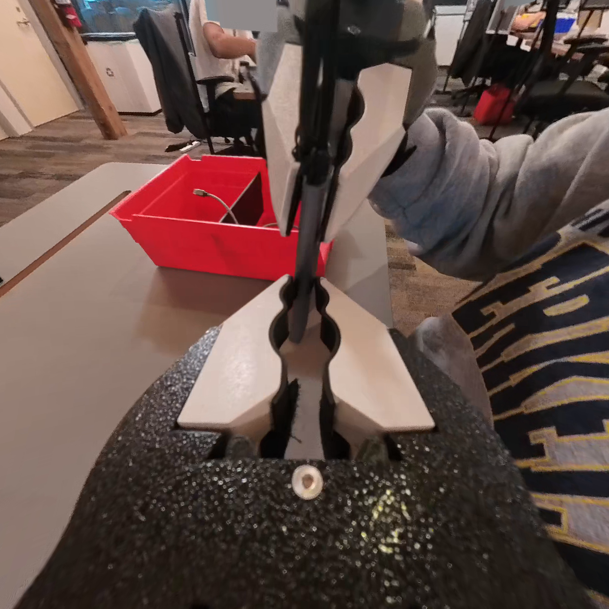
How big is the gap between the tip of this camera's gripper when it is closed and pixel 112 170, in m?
0.805

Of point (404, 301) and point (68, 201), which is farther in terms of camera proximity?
point (404, 301)

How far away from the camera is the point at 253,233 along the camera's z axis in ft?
1.048

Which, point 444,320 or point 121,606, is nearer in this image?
point 121,606

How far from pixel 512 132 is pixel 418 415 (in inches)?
155.00

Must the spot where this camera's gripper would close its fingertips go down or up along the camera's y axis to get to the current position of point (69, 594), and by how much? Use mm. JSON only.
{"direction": "down", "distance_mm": 58}

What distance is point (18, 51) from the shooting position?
3.058m

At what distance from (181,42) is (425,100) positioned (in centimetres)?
217.3

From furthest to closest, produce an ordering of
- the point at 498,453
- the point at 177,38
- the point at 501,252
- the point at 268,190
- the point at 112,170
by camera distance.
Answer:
the point at 177,38 > the point at 112,170 > the point at 268,190 > the point at 501,252 > the point at 498,453

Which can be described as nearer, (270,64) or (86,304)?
(270,64)

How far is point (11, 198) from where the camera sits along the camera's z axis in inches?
81.72

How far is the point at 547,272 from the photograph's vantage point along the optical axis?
0.768 ft

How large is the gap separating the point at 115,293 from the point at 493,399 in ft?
1.633

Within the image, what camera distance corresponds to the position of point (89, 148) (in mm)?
2783

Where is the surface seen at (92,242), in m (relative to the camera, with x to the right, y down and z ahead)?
(-0.392, -0.115, 0.472)

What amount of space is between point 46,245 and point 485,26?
14.677ft

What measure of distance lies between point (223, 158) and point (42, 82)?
507.0 centimetres

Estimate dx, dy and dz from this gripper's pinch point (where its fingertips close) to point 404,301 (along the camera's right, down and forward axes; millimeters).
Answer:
(507, -1, 1142)

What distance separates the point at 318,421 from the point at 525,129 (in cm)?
357.4

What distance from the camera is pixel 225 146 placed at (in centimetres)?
268.1

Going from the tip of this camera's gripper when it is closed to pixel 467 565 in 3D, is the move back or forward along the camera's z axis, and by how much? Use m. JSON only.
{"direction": "back", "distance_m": 0.112}

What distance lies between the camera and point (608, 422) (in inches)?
6.29

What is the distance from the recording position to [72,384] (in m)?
0.292

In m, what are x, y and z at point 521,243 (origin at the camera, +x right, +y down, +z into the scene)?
(0.253, -0.071, 0.298)

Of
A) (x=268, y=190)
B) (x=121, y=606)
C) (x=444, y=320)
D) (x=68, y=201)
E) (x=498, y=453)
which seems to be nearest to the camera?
(x=121, y=606)

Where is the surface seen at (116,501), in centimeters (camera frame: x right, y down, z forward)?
(-3.7, 3.9, 5.0)

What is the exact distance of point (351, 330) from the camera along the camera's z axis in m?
0.094
